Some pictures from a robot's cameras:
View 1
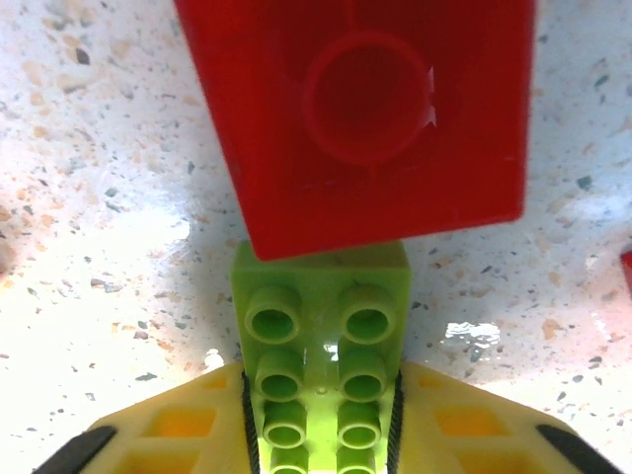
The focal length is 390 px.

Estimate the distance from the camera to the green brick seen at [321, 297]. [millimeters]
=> approximately 68 mm
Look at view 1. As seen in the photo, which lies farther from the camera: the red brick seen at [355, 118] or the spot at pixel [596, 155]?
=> the spot at pixel [596, 155]
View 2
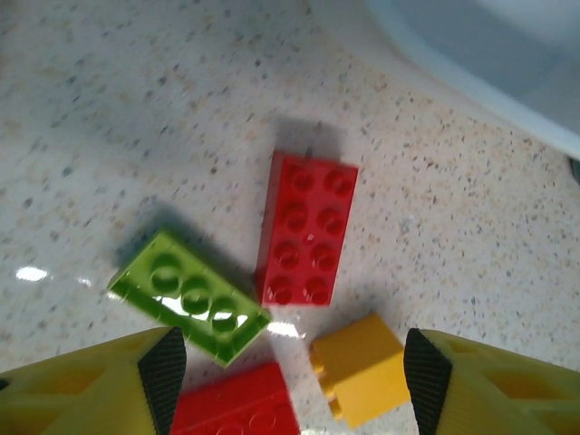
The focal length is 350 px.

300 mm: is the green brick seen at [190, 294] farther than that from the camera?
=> no
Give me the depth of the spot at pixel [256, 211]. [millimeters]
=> approximately 155 mm
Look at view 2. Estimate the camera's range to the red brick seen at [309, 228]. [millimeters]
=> approximately 142 mm
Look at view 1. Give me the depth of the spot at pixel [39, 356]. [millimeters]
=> approximately 92 mm
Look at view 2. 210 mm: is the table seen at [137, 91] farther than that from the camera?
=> no
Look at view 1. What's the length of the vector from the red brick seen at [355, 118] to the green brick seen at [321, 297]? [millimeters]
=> approximately 37 mm
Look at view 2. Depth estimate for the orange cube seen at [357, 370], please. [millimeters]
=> approximately 160 mm
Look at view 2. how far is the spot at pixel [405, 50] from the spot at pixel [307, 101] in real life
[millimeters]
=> approximately 66 mm
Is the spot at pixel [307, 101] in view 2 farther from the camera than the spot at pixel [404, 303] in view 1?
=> yes
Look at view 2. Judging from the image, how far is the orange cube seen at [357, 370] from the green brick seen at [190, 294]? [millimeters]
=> approximately 82 mm
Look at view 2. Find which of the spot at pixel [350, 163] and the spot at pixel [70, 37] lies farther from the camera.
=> the spot at pixel [350, 163]
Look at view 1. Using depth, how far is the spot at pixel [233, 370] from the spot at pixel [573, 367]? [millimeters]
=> approximately 80 mm
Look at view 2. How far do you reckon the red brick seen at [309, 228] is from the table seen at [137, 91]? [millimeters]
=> approximately 83 mm
